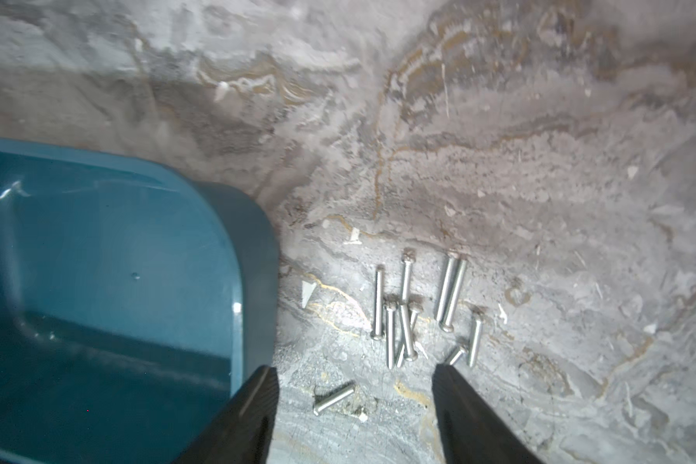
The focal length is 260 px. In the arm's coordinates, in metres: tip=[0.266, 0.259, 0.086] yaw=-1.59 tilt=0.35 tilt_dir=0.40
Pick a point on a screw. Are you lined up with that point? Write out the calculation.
Screw: at (446, 324)
Spot straight below the gripper: (379, 299)
Gap right in the picture ≈ 0.041 m
Gap up in the picture ≈ -0.011 m
Picture right, in the arm's axes = (cos(yaw), sin(yaw)) = (cos(-1.59), sin(-1.59)) = (-0.019, -1.000)
Picture up, in the arm's axes = (-sin(yaw), cos(yaw)) = (1.000, -0.019)
Move = gap right × picture right + gap up × picture up = 0.041 × (-0.019, -1.000) + (-0.011) × (1.000, -0.019) = (-0.012, -0.041) m
Goal = tip + move = (0.266, 0.259) + (-0.012, -0.041) = (0.254, 0.218) m
Distance to move = √((-0.012)² + (-0.041)²) = 0.043 m
Lined up (within 0.02 m)? 0.043 ≥ 0.02, so no
